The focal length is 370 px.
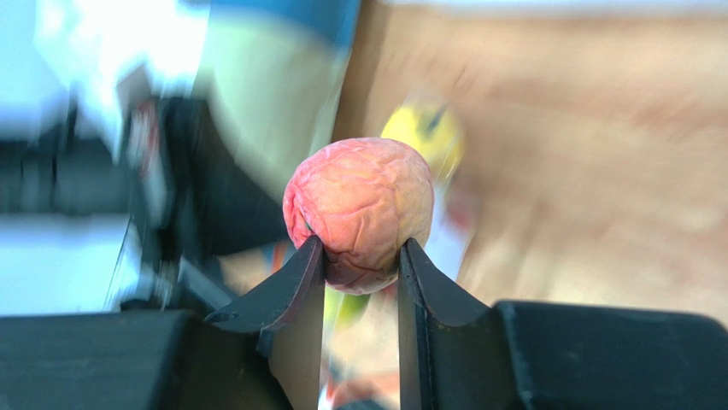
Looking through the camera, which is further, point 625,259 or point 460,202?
point 460,202

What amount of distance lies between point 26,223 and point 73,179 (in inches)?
1.34

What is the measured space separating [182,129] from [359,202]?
0.361ft

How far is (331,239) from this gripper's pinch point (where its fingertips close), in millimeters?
22

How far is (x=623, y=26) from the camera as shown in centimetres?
32.4

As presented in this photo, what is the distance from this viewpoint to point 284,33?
1.294 feet

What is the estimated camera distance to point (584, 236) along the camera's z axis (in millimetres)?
326

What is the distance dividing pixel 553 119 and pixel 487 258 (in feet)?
0.486

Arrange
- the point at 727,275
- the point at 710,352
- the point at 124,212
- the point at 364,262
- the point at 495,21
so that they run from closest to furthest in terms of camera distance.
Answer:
the point at 710,352 < the point at 364,262 < the point at 124,212 < the point at 727,275 < the point at 495,21

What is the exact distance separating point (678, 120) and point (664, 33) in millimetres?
77

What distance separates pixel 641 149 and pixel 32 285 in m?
0.924

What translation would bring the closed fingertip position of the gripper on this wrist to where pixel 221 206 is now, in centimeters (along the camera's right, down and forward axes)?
(-7.7, -1.5, 5.7)

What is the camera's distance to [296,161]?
419 mm

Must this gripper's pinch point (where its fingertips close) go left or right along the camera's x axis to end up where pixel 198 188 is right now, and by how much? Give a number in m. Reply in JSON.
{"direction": "left", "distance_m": 0.086}

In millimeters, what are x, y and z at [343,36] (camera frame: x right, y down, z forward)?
(-20, -197, 435)

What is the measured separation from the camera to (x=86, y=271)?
28.36 inches

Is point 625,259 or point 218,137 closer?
point 218,137

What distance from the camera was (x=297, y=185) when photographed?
14.0 cm

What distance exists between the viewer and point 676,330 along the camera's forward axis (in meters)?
0.032

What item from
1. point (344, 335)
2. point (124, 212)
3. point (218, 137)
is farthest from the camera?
point (344, 335)

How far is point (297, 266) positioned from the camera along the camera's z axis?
110mm

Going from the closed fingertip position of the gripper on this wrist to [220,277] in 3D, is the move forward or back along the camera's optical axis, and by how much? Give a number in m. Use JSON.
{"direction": "forward", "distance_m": 0.067}

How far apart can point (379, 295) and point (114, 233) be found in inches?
11.79

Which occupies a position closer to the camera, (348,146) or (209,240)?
(348,146)

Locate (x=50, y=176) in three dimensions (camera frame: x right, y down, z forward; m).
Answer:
(-0.150, -0.013, 0.177)

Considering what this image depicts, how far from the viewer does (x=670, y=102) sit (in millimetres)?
302

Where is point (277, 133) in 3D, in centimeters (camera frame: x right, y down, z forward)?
(-9.0, -7.5, 40.3)
